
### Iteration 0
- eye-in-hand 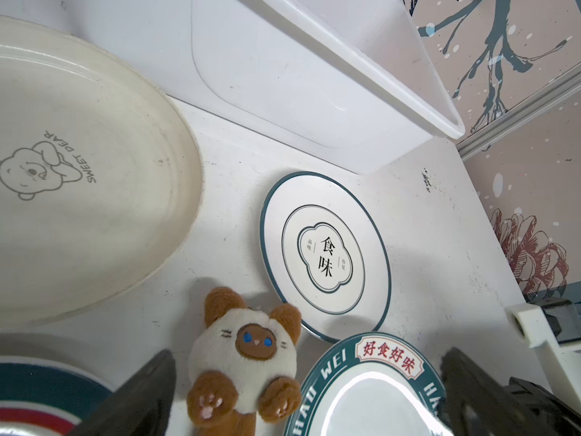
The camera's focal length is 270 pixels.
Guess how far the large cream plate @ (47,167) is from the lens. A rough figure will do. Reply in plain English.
Roughly 8 inches.
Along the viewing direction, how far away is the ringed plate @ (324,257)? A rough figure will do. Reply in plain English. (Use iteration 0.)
Looks like 12 inches.

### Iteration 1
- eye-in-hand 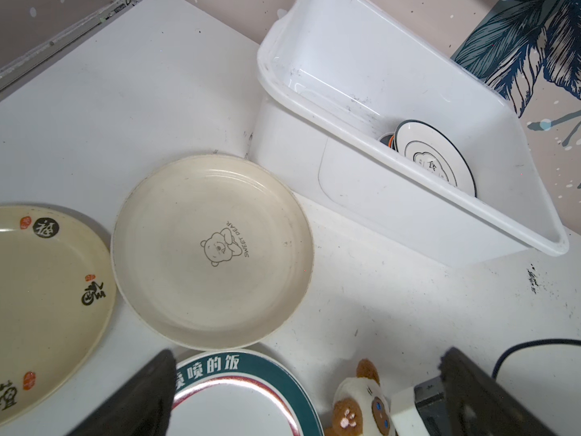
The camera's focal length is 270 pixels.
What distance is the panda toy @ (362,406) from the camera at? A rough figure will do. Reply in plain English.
About 10 inches.

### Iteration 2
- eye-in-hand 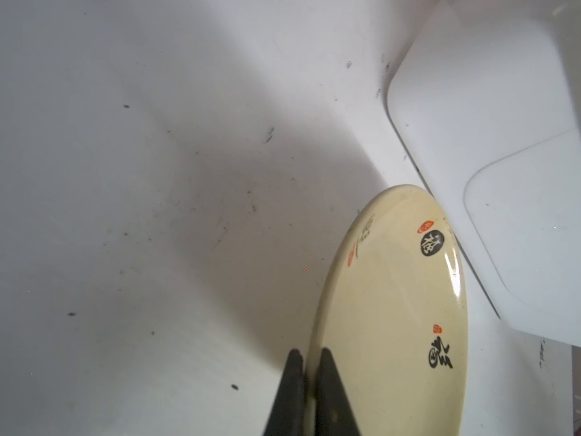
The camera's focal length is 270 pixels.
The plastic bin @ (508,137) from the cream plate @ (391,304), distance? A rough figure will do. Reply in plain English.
Around 5 inches.
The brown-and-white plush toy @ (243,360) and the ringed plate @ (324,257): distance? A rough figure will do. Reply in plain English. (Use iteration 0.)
Close to 6 inches.
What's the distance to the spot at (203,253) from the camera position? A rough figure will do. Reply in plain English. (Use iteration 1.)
Close to 12 inches.
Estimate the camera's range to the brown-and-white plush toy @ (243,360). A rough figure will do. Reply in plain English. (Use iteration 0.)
I'd say 7 inches.
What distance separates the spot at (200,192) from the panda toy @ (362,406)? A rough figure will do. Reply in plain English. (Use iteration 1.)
Roughly 10 inches.
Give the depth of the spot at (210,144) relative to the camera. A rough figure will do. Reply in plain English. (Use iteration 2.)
5 inches from the camera.
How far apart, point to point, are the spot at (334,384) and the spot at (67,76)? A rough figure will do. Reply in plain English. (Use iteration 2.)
About 5 inches, straight-line.
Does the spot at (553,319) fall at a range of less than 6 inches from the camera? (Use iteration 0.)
nope
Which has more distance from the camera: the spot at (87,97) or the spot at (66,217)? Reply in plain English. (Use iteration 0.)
I'd go with the spot at (87,97).
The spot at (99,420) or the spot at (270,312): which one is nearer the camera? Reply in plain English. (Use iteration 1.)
The spot at (99,420), it seems.
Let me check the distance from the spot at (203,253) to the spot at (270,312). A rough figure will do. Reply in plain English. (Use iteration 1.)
Just about 4 inches.
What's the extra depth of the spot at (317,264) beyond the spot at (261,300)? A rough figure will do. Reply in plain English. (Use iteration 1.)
The spot at (317,264) is farther by 2 inches.
